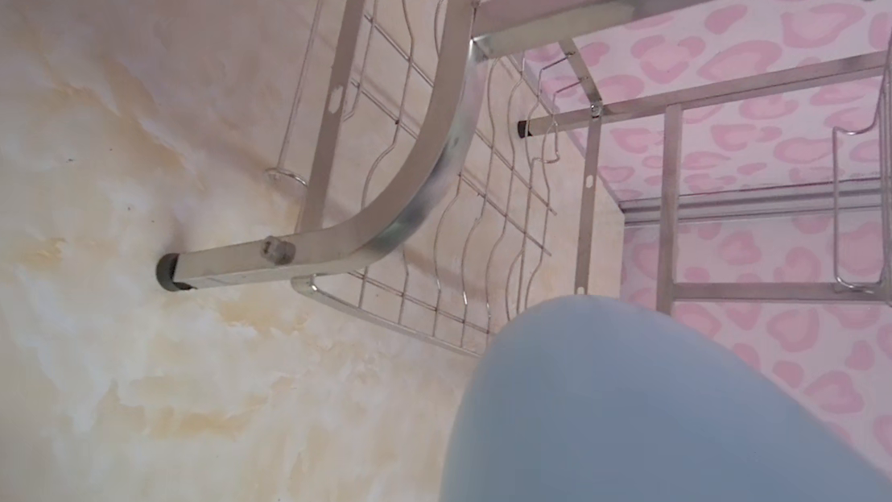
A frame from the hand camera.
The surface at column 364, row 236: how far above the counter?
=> 12.0 centimeters
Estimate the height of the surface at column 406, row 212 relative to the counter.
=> 13.5 centimeters
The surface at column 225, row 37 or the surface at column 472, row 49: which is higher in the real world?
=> the surface at column 472, row 49
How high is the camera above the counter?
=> 23.7 centimeters
